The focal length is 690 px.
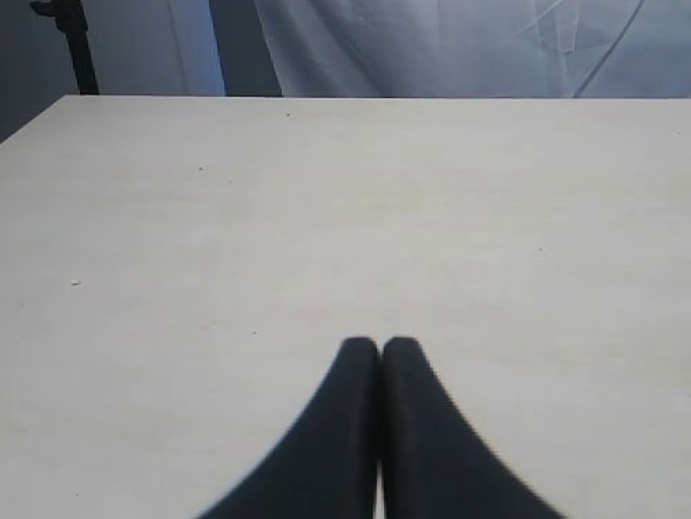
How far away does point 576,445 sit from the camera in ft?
1.039

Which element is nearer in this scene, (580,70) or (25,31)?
(580,70)

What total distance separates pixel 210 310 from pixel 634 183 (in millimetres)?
312

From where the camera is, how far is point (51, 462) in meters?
0.329

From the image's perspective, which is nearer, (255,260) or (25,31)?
(255,260)

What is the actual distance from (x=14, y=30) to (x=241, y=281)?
0.640 metres

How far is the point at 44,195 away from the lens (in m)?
0.521

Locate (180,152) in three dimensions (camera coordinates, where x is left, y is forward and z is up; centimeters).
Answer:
(13.5, 56.7, 8.8)

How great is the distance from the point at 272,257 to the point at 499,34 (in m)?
0.433

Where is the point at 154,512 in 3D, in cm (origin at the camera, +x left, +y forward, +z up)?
(7.9, 30.5, -10.5)

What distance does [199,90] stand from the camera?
902mm

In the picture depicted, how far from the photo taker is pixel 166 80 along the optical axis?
2.916ft

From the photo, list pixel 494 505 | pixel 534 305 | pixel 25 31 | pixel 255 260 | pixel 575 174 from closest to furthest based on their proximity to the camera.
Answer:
pixel 494 505 < pixel 534 305 < pixel 255 260 < pixel 575 174 < pixel 25 31

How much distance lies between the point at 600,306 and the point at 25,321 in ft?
1.067

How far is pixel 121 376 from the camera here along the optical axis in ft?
1.208

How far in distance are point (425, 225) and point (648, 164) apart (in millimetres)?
189

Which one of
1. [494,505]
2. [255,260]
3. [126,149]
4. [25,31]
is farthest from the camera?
[25,31]

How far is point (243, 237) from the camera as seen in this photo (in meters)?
0.463

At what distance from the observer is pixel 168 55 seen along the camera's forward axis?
87.5cm

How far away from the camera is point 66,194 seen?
1.711 feet

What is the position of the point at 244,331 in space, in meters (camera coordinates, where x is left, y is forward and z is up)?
(0.056, 0.389, -0.040)

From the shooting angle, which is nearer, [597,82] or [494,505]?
[494,505]
